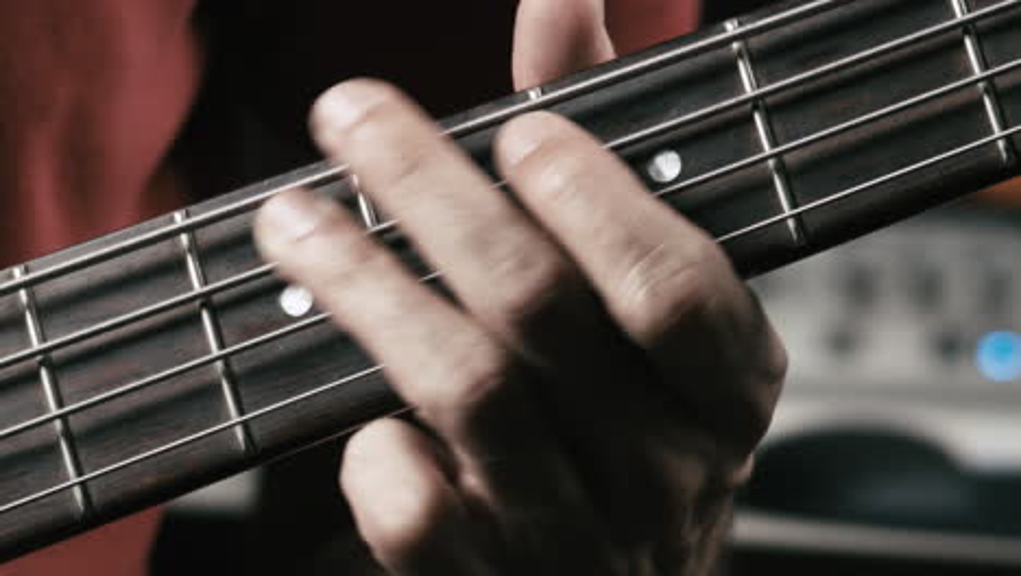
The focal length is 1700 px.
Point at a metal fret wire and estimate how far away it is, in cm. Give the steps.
Pixel: (212, 332)
Edge pixels: (177, 210), (247, 452)
Size in the image = sqrt((247 - 177)^2 + (452 - 210)^2) = 252 px
Actual size: about 5.3 cm
Depth = focal length * actual size / size in the image = 1700 * 5.3 / 252 = 35.8 cm
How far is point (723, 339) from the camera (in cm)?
33.4
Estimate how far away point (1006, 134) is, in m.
0.355
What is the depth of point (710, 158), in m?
0.354
